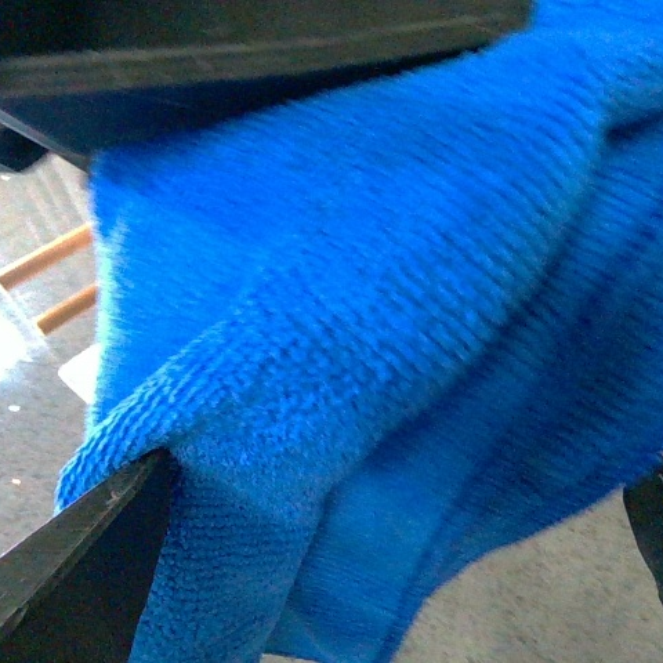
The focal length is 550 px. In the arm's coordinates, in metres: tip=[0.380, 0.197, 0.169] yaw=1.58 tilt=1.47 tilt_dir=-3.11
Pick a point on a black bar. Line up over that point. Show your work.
Black bar: pixel (216, 49)
Spot straight below the gripper: (384, 461)
Error right in the image ≈ -0.012 m
Error up in the image ≈ 0.014 m
Image right, in the arm's axes = (cos(yaw), sin(yaw)) = (cos(1.58), sin(1.58)) = (-0.009, 1.000)
Image up, in the arm's axes = (-sin(yaw), cos(yaw)) = (-1.000, -0.009)
Move = error right × image right + error up × image up = -0.012 × (-0.009, 1.000) + 0.014 × (-1.000, -0.009) = (-0.014, -0.012) m
New position = tip + move = (0.380, 0.197) + (-0.014, -0.012) = (0.366, 0.185) m
Distance to move = √((-0.014)² + (-0.012)²) = 0.018 m
Already lined up (within 0.02 m)? 0.018 < 0.02, so yes
